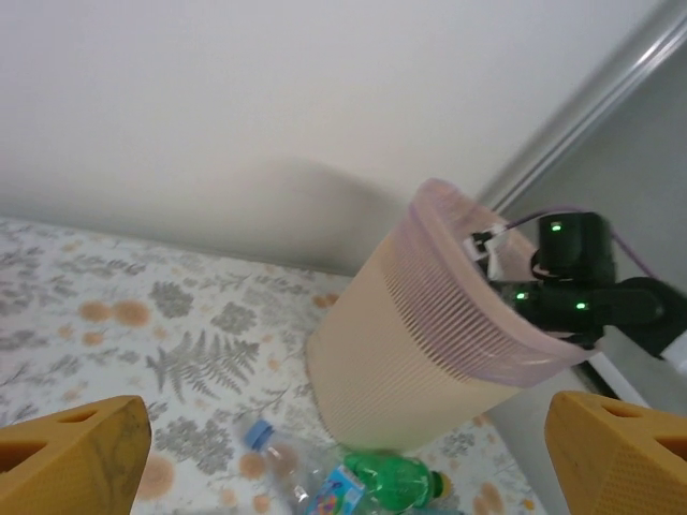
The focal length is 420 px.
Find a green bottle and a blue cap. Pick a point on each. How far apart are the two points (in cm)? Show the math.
Green bottle: at (399, 482), depth ≈ 49.9 cm
Blue cap: at (261, 429), depth ≈ 46.6 cm
Difference in the image plane ≈ 17.6 cm
Depth difference = 49.9 − 46.6 = 3.3 cm
Distance = √(difference in the image plane² + depth difference²) = √(17.6² + 3.3²) = 17.9 cm
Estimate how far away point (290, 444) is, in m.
0.512
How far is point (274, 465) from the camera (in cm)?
48.0
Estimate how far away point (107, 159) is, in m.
0.550
